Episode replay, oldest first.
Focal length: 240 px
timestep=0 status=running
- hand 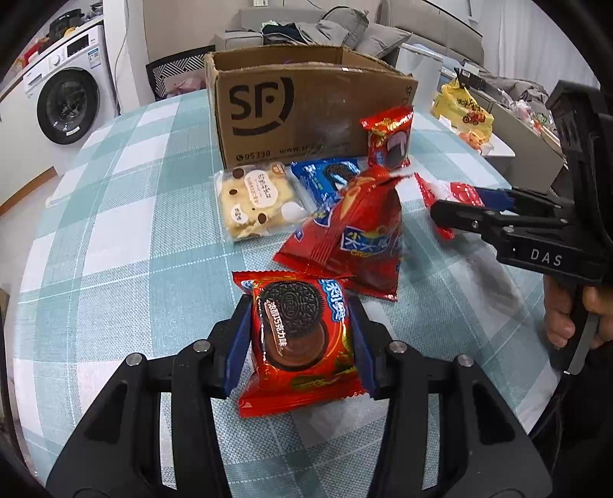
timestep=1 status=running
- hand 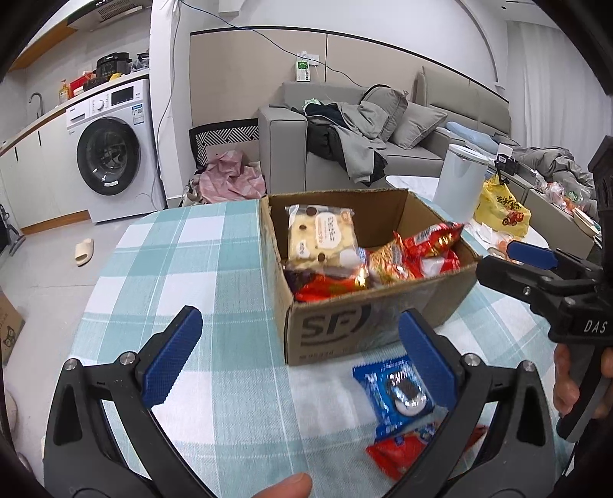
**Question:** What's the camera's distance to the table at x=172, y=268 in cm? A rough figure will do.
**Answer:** Depth: 39 cm.

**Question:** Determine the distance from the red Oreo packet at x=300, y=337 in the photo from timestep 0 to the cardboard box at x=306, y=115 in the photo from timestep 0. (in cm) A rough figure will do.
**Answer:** It comes to 23 cm.

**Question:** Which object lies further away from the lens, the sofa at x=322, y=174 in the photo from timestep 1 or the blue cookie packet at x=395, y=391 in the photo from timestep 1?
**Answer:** The sofa is further.

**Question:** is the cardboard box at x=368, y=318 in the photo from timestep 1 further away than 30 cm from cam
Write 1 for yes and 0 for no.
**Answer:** 0

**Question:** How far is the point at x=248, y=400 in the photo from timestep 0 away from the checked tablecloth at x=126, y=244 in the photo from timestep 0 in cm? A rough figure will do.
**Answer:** 21 cm

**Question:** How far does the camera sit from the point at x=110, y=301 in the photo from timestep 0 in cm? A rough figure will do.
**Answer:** The camera is 17 cm from the point at x=110, y=301 in the photo from timestep 0.

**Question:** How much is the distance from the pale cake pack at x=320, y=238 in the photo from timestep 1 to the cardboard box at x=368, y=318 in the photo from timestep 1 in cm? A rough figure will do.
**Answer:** 10 cm

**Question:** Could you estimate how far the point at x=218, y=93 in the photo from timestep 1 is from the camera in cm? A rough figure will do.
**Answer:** Roughly 170 cm from the viewpoint.

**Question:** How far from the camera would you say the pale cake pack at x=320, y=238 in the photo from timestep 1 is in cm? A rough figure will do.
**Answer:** 25 cm from the camera.

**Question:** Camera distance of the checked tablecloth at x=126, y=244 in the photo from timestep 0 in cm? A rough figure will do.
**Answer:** Somewhere near 21 cm.

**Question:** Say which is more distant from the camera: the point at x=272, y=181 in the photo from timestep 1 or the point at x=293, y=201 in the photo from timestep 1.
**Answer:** The point at x=272, y=181 in the photo from timestep 1, it's more distant.

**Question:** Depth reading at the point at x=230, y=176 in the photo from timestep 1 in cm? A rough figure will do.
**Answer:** Around 191 cm.

